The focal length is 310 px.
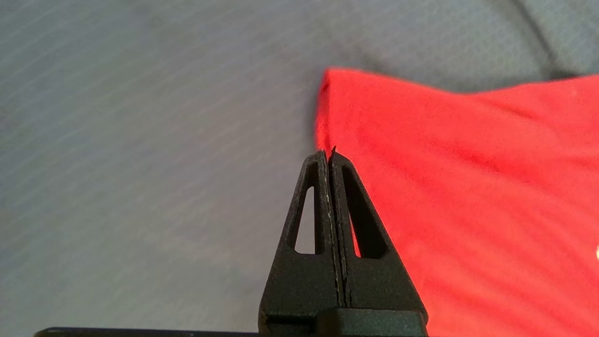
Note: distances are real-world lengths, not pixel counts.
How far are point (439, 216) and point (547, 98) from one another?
10.9 cm

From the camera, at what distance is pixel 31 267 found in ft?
0.501

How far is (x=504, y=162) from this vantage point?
18.7 cm

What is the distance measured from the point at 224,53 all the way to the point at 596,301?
0.972 ft

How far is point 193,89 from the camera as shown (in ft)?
0.526

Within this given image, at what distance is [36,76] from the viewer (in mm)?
147

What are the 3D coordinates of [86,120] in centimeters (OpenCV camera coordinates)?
(-10.7, -2.6, 15.2)

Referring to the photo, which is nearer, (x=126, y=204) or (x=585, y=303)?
(x=126, y=204)

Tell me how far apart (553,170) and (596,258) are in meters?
0.072

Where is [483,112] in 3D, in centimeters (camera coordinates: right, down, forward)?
(11.1, -3.6, 18.2)

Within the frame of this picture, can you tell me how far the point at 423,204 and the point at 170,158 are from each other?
147 mm

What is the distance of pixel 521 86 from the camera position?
195mm

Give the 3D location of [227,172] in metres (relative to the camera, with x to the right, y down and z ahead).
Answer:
(-0.040, 0.001, 0.168)

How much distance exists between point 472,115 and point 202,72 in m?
0.157

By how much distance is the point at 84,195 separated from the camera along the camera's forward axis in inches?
6.06

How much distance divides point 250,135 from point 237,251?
6.7 cm

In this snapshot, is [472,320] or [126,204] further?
[472,320]

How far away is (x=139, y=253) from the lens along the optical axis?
0.161 m

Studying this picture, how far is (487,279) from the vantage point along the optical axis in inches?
7.66

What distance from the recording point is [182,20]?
15.6 centimetres

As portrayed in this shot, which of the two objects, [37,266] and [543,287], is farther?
[543,287]
